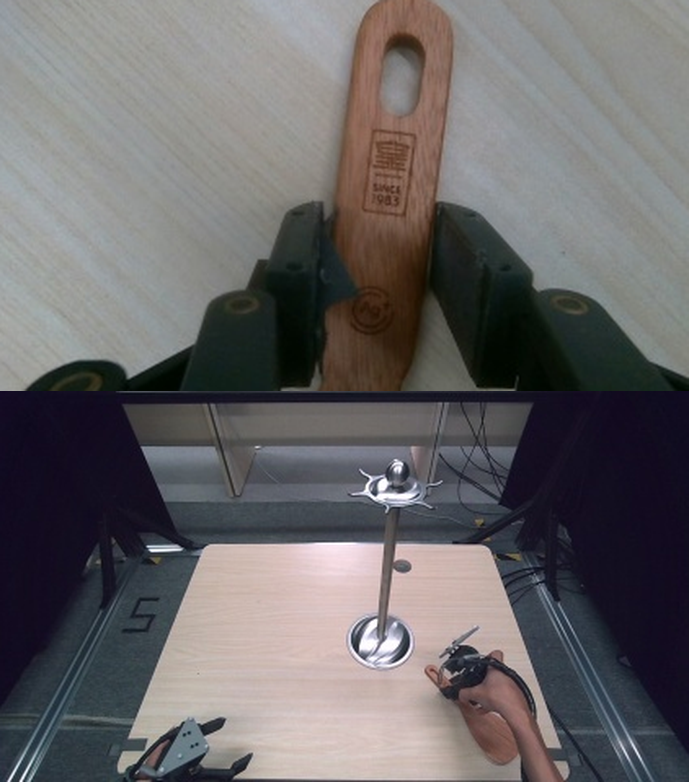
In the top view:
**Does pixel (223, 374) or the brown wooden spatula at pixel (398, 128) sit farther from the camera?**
The brown wooden spatula at pixel (398, 128) is more distant.

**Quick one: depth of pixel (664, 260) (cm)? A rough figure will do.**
About 11 cm from the camera.

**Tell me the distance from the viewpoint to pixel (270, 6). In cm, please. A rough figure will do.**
Looks like 11 cm.

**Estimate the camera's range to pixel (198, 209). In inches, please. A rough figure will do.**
Depth: 4 in.

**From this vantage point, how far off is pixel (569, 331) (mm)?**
I'd say 60 mm.

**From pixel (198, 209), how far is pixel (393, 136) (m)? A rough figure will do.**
Close to 0.06 m.

